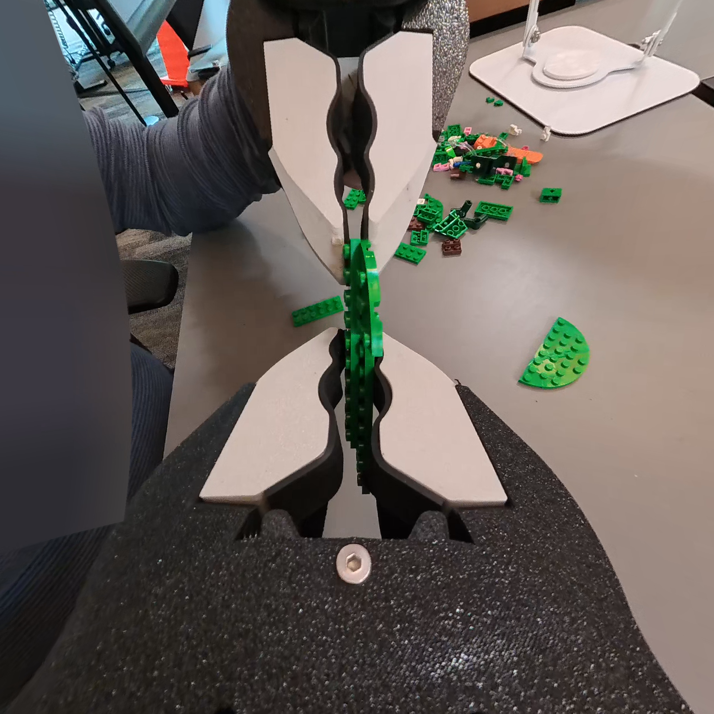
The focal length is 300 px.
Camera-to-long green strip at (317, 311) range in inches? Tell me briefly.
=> 11in.
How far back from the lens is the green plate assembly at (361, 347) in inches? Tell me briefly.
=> It's 4in away.
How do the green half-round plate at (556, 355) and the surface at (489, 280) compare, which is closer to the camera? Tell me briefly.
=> The green half-round plate at (556, 355) is closest.
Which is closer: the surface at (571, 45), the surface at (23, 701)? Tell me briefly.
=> Should be the surface at (23, 701).
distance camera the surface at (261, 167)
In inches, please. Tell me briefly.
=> About 10in.
